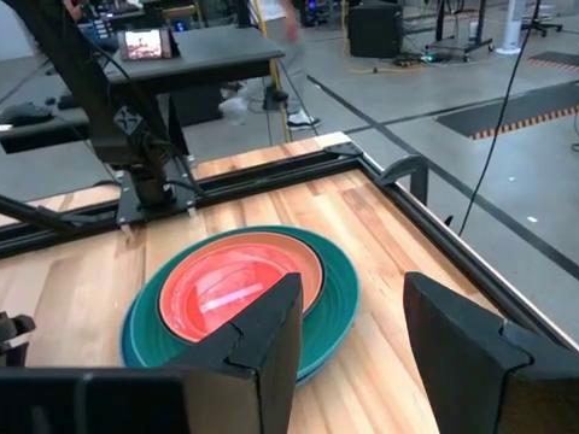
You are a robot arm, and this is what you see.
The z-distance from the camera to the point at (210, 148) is 2.776 meters.
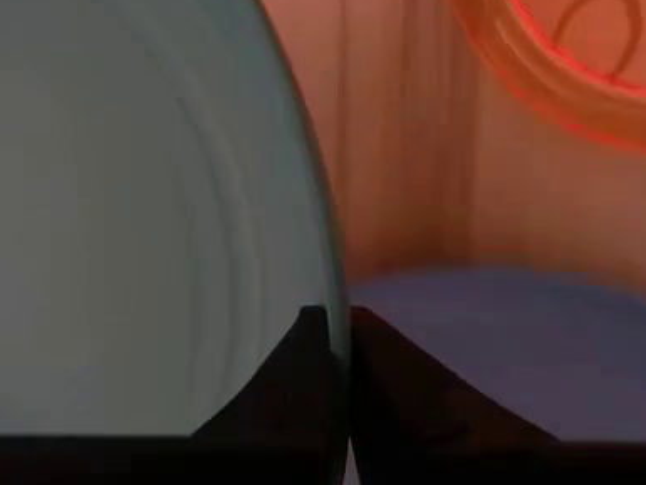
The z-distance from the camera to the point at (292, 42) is 0.211 meters.
